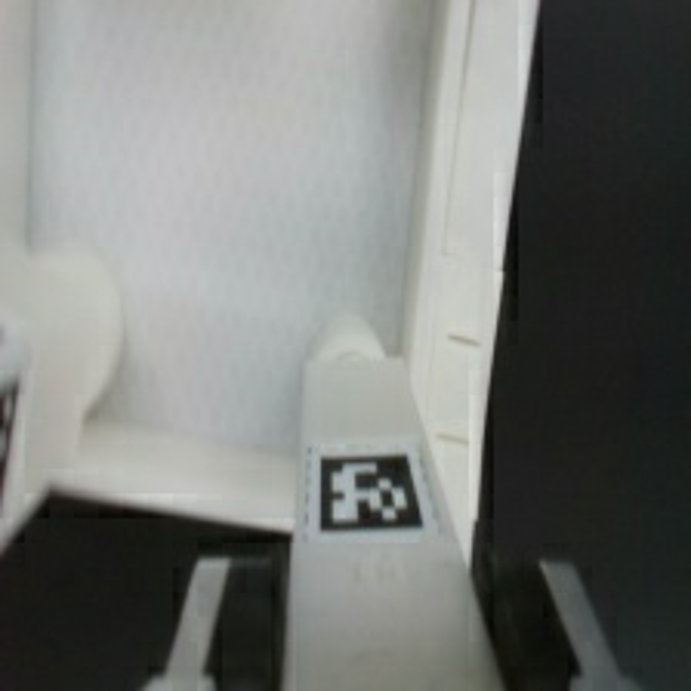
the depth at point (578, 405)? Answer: Around 20.2 cm.
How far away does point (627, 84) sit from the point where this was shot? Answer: Around 19.0 cm.
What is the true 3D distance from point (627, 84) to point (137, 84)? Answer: Around 18.5 cm.
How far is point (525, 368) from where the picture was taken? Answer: Around 19.9 cm.
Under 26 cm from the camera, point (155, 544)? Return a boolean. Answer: True
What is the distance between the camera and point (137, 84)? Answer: Around 17.7 cm.
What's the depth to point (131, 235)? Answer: Around 18.2 cm.
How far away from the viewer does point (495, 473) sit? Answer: Around 20.3 cm.
